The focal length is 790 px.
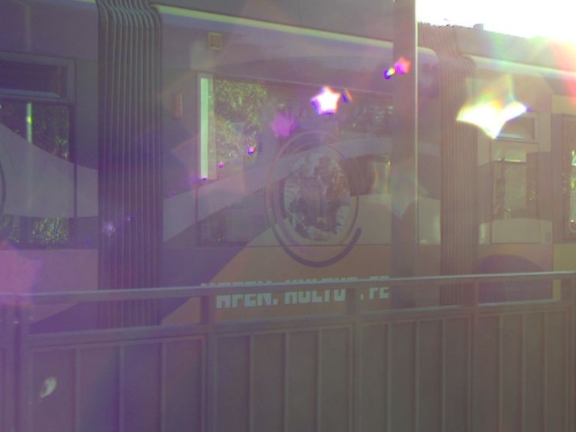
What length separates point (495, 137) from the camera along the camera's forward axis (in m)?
8.04

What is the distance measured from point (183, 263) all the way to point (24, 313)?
1280 mm

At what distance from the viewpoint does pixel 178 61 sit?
5809 millimetres

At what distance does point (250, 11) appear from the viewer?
6440 mm

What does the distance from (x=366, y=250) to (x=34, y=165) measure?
122 inches

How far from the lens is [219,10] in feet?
20.2

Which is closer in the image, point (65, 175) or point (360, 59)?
point (65, 175)

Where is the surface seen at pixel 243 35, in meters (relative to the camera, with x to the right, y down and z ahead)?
(-0.36, -1.35, 6.17)

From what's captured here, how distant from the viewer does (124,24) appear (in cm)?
554

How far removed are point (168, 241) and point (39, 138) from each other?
1200mm

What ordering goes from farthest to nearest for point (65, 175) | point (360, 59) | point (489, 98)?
point (489, 98) > point (360, 59) > point (65, 175)

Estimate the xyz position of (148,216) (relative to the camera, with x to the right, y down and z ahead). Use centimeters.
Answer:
(-101, 1, 563)

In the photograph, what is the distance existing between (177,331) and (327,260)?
1429 mm

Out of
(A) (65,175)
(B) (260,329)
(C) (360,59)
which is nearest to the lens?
(A) (65,175)

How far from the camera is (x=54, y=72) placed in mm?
5219

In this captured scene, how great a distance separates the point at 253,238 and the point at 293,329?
2.75 ft

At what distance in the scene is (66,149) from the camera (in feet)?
17.4

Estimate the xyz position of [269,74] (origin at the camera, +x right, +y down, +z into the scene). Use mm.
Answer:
(-163, -1085, 6351)

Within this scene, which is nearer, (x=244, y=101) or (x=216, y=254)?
(x=216, y=254)

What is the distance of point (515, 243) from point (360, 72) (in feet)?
8.20

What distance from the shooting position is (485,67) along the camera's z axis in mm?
7964

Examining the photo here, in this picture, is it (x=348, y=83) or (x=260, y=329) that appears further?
(x=348, y=83)

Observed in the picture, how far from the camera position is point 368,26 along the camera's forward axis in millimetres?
7264
